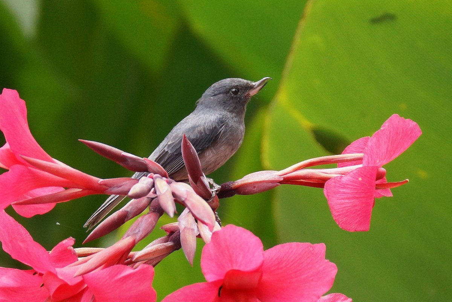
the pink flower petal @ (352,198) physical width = 23 mm
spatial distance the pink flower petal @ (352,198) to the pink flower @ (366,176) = 12 mm
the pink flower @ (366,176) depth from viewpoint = 340 mm
